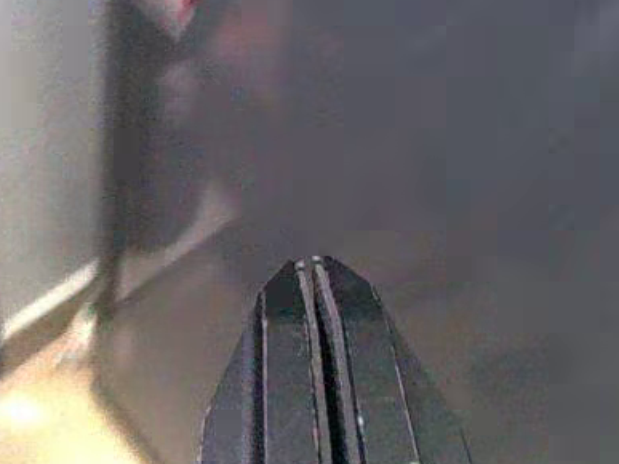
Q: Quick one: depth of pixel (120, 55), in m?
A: 0.452 m
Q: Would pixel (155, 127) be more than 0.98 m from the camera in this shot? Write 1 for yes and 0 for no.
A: 0
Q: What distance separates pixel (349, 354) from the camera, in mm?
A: 83 mm
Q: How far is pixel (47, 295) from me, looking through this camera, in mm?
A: 854 mm
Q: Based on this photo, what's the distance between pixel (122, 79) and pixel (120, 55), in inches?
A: 0.9 in
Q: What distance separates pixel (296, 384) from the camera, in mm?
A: 80 mm
